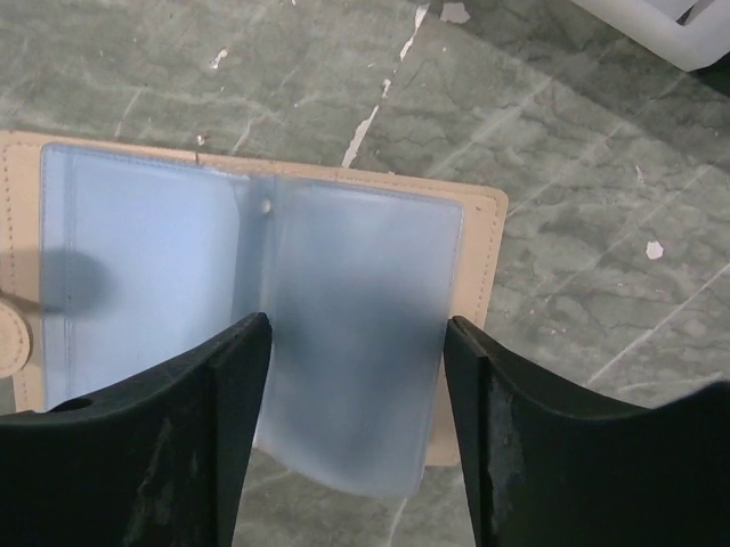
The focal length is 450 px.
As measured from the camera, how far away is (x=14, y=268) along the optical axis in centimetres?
14.3

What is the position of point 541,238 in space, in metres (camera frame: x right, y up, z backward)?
(0.060, 0.011, -0.161)

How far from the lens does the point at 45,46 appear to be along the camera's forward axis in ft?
0.424

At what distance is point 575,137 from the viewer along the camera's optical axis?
0.153m

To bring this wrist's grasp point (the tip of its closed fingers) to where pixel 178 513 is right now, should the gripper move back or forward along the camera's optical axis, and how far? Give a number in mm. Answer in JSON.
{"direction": "back", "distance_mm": 68}

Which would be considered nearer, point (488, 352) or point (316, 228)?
point (488, 352)

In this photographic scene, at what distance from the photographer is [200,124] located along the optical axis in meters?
0.139

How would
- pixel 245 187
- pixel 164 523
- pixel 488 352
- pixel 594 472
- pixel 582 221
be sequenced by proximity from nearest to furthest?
pixel 594 472
pixel 164 523
pixel 488 352
pixel 245 187
pixel 582 221

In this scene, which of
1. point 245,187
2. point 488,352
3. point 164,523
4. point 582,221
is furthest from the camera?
point 582,221

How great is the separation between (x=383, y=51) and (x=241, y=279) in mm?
85

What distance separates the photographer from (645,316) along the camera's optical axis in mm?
174

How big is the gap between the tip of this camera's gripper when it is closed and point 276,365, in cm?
3.5

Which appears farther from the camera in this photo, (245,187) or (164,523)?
(245,187)

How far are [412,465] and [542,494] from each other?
11.2 cm

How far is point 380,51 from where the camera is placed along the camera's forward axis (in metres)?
0.140

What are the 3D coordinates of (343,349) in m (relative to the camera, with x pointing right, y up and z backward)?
(-0.010, -0.026, -0.150)

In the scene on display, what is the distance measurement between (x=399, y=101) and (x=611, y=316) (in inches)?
4.49

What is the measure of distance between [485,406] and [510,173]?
8.7 cm

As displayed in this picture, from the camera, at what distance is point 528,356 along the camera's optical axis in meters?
0.173

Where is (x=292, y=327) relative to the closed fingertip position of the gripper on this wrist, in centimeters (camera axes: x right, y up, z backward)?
(-2.4, -0.2, 0.0)

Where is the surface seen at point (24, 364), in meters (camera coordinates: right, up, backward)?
(-0.119, -0.032, -0.151)

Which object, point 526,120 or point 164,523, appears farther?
point 526,120

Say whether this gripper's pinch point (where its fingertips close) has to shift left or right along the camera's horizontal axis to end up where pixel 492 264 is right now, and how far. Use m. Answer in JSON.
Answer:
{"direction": "right", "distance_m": 0.045}

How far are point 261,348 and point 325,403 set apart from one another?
3.2 cm

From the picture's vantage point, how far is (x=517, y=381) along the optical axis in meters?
0.088

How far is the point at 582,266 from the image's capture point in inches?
6.52

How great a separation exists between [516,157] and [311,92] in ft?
0.234
